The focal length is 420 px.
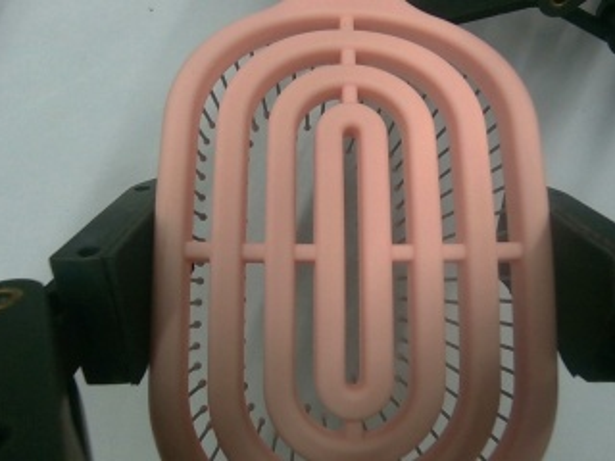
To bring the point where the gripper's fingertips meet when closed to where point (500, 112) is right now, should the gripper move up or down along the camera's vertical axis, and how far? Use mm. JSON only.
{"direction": "up", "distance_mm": 18}

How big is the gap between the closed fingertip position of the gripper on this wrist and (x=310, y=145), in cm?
4.2

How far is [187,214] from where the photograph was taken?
75 millimetres

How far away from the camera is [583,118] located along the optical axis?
14.2cm

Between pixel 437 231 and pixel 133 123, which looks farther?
pixel 133 123

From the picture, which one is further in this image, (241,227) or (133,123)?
(133,123)

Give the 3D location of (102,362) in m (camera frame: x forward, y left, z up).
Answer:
(0.070, 0.034, -0.022)

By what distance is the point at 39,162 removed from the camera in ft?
0.480

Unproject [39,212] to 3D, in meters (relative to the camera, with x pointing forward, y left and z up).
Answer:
(0.144, 0.091, 0.006)

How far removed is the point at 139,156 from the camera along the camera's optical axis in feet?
0.476

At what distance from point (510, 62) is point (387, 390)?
0.127 meters

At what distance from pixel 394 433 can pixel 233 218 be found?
0.047m

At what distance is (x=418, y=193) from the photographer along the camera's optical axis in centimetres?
7.5

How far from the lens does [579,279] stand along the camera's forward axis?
0.230 ft

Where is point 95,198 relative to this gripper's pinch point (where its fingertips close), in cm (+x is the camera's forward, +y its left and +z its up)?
(3.7, 8.1, 0.6)

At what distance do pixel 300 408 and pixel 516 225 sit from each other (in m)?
0.051

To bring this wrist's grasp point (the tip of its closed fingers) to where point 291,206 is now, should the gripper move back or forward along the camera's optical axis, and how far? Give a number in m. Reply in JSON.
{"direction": "back", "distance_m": 0.032}

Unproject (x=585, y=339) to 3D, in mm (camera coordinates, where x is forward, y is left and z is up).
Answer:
(69, -48, -19)

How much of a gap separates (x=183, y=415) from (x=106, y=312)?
0.022 metres

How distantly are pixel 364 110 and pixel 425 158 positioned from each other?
1.5 cm

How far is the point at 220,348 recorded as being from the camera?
7.3 cm

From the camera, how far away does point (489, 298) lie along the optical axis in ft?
0.234

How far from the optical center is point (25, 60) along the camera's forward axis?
15.0 centimetres

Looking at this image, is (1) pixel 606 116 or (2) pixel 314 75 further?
(1) pixel 606 116

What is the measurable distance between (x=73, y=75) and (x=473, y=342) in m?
0.154
